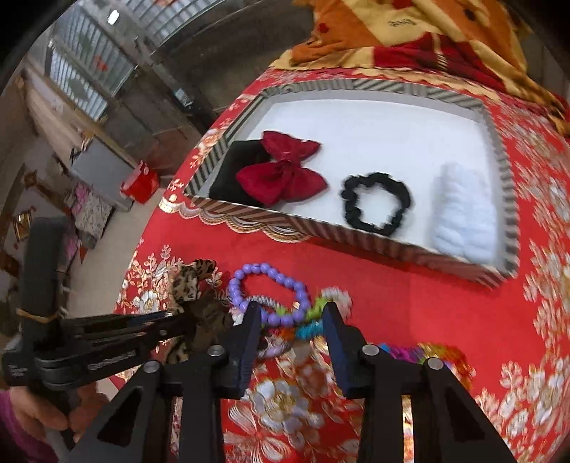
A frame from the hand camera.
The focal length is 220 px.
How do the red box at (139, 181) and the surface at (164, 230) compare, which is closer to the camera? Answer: the surface at (164, 230)
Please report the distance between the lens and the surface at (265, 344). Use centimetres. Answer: around 16.2 cm
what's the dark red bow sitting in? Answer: the tray with the striped rim
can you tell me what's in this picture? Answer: a gripper reaches over a table with a red floral cloth, where hair accessories and beaded loops lie in front of a white tray holding a dark red bow, a black loop and a white bunched item.
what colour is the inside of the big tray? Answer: the inside of the tray is white.
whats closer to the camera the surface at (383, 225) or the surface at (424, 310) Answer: the surface at (424, 310)
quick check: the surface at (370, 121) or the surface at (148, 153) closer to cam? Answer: the surface at (370, 121)
